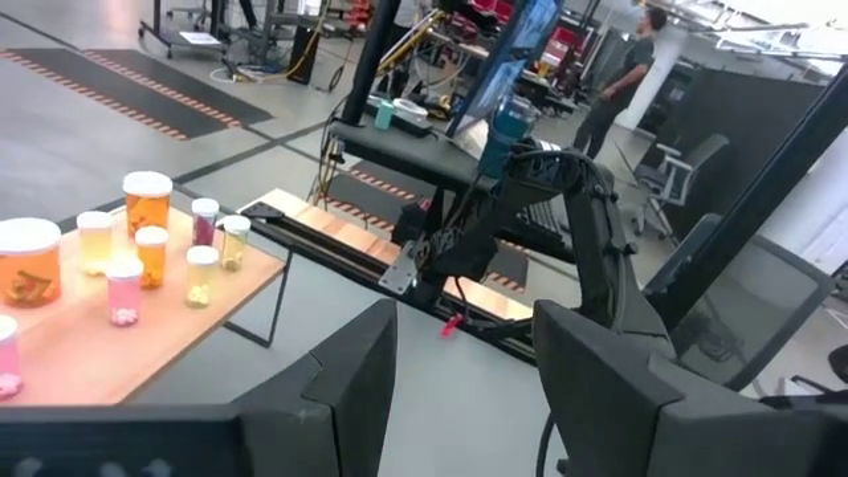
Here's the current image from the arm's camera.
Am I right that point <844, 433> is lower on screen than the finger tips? Yes.
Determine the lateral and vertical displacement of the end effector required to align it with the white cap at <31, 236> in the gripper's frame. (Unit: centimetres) Left: 33.6 cm; down: 5.9 cm.
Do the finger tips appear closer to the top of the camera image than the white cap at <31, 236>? No.
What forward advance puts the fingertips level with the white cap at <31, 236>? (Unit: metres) Approx. 0.231 m.
